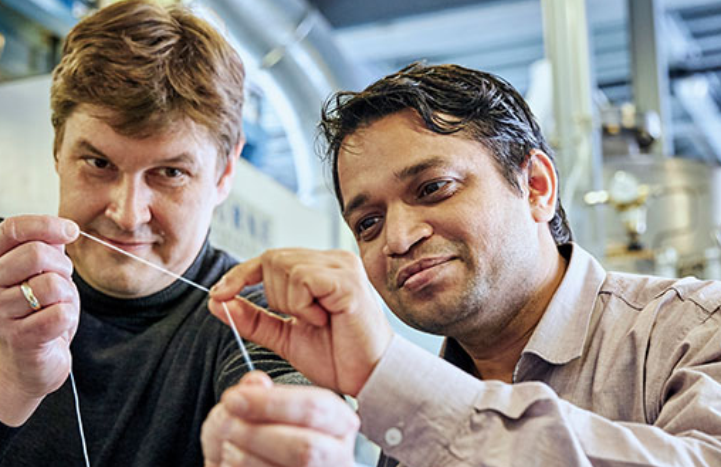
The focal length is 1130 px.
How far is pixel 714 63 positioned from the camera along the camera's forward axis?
6208mm

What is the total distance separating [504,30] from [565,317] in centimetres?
439

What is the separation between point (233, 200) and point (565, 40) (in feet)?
4.46

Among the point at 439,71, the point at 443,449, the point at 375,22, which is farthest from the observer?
the point at 375,22

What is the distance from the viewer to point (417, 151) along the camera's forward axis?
1.27 meters

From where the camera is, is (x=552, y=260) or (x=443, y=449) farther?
(x=552, y=260)

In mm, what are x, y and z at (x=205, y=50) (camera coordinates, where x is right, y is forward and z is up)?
(-190, 1393, 224)

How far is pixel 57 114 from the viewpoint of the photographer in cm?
139

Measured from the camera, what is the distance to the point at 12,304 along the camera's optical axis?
1046mm

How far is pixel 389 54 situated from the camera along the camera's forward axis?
228 inches

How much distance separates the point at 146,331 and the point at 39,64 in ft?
5.64

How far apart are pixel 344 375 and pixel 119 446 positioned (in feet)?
1.49

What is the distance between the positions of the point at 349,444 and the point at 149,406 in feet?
1.93

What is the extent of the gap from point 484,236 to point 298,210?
185 centimetres

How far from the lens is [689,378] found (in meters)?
1.02

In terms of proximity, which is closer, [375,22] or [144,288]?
[144,288]

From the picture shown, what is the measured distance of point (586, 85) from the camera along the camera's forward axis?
349 centimetres

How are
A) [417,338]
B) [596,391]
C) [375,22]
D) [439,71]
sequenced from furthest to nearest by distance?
[375,22] → [417,338] → [439,71] → [596,391]

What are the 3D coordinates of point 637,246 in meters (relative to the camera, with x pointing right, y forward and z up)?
(0.82, 3.34, -0.04)

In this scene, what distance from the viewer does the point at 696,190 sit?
381 centimetres

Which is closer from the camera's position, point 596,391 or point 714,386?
point 714,386

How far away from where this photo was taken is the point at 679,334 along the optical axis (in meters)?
1.13

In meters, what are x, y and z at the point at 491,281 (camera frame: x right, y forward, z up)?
(0.15, 1.26, -0.05)
